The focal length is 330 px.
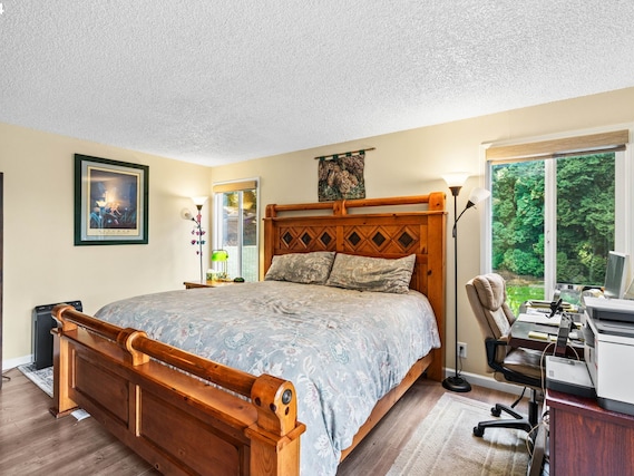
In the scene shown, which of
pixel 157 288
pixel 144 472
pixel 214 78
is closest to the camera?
pixel 144 472

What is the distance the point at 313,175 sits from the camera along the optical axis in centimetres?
417

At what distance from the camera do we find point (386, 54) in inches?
80.0

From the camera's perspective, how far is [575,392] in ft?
4.14

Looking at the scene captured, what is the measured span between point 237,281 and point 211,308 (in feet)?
7.65

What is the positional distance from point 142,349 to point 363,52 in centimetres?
210

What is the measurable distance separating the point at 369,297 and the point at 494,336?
922mm

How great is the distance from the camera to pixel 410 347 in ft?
7.84

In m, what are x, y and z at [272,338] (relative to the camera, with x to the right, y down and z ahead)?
(-0.22, 0.49, 1.60)

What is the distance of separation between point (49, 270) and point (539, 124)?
501cm

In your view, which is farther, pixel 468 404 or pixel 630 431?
pixel 468 404

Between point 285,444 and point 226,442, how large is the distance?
34 centimetres

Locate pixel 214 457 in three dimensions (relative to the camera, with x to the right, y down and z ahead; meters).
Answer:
(-0.44, 0.93, 1.40)

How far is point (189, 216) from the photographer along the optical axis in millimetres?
4930

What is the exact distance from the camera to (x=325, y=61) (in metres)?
2.12

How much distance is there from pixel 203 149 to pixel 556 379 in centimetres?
415

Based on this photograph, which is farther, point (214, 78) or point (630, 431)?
point (214, 78)

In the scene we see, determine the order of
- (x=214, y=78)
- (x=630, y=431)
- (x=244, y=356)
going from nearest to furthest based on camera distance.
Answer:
(x=630, y=431) → (x=244, y=356) → (x=214, y=78)

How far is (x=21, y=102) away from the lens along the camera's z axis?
8.88ft

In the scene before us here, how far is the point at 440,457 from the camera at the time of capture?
2005 mm

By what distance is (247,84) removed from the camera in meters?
2.43

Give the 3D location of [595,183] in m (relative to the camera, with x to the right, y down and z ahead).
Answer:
(2.22, -0.44, 2.70)

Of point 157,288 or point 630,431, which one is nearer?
point 630,431
